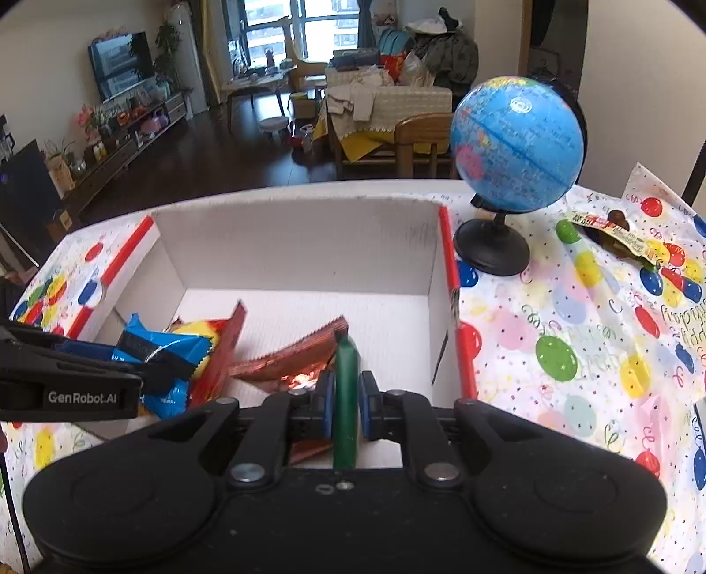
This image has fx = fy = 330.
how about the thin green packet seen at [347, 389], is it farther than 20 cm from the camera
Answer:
nope
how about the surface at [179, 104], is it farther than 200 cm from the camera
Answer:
yep
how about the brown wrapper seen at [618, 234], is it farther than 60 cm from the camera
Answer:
nope
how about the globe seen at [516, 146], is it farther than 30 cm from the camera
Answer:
nope
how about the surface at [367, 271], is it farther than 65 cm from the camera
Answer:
nope
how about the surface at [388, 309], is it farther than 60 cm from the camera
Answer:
nope
